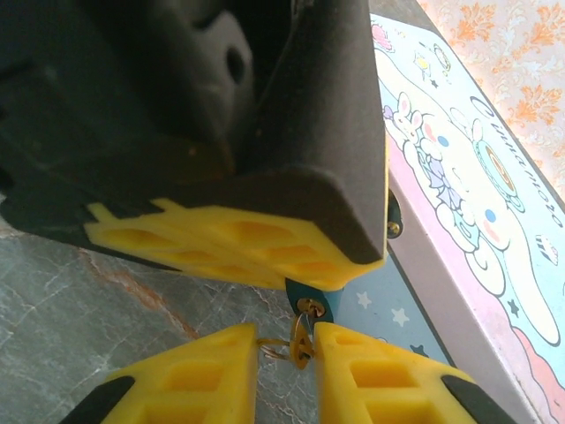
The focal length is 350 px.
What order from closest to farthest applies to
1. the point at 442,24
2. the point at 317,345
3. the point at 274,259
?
the point at 274,259 → the point at 317,345 → the point at 442,24

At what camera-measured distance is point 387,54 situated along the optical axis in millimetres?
150

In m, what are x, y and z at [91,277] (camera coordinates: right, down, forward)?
(-0.067, 0.024, 0.117)

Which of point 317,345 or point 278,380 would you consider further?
point 278,380

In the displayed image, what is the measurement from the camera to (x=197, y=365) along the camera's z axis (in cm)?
7.2

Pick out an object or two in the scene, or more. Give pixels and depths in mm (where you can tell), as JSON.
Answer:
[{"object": "thin ring", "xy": [277, 347]}, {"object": "small key", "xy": [302, 332], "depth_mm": 101}]

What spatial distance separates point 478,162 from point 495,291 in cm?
6.2

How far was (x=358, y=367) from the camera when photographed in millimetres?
71

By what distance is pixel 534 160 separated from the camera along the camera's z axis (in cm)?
47.6

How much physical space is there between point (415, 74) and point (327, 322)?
124 mm

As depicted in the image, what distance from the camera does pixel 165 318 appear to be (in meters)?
0.12

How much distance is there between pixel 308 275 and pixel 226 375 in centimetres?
2.5

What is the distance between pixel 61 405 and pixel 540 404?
0.14 m

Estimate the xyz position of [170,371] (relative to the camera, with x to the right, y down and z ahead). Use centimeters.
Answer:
(-2.3, 3.3, 6.9)

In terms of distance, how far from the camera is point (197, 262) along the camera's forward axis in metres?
0.07

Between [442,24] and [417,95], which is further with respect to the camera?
[442,24]

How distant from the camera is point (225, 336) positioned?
8.2 centimetres

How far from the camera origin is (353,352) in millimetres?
73
